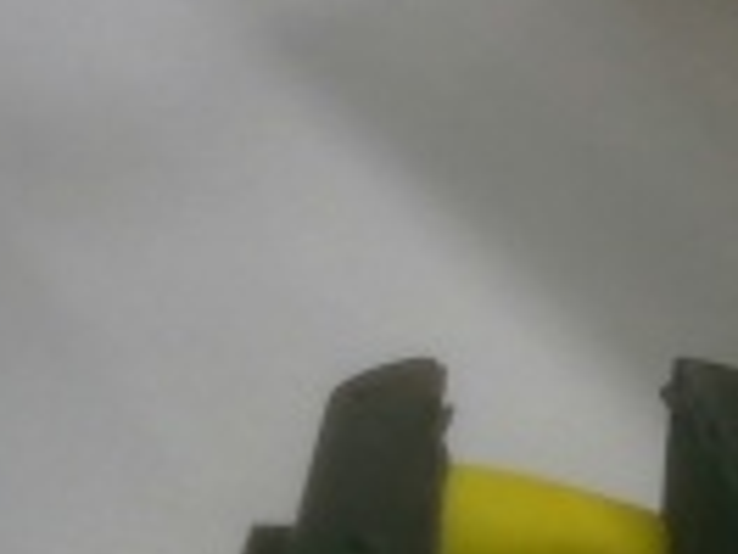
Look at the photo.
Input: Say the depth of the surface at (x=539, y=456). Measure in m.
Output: 0.197 m.
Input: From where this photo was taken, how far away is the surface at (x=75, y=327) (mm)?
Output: 225 mm.
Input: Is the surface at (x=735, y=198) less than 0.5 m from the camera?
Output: Yes.
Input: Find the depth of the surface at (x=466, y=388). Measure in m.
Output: 0.208 m.
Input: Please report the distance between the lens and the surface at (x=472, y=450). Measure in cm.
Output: 20.0 cm.
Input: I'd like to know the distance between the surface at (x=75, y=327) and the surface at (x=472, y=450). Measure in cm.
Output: 7.7 cm.
